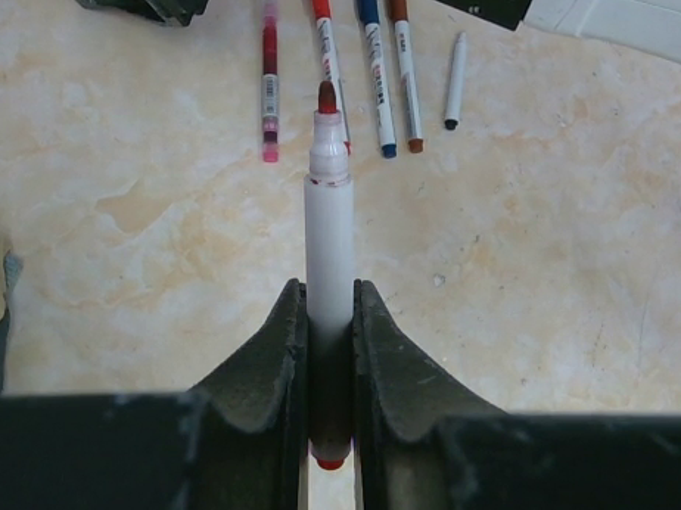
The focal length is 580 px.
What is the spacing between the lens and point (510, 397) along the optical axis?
39.1cm

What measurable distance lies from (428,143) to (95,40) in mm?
231

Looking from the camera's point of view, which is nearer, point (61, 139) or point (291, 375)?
point (291, 375)

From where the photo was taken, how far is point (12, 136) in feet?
1.067

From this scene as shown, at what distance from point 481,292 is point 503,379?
5.9 centimetres

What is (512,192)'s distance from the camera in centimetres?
42.2

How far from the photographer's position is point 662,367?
1.421 ft

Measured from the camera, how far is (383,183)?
0.392 m

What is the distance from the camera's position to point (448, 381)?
8.5 centimetres

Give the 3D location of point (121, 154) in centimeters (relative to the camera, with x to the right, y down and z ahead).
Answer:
(-13.3, -6.1, 34.3)

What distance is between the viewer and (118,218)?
0.335 metres

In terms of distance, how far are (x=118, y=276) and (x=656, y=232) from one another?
40.0 cm

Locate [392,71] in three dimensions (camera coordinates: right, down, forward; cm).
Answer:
(3.8, -13.3, 41.1)

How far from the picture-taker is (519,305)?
0.406 m

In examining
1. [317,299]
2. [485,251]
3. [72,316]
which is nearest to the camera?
[317,299]

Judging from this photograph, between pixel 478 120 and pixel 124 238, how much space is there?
26.2cm

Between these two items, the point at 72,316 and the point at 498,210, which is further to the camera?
the point at 498,210

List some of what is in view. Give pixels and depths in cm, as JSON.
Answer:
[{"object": "white-barrelled marker pen", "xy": [327, 223], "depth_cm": 10.4}]
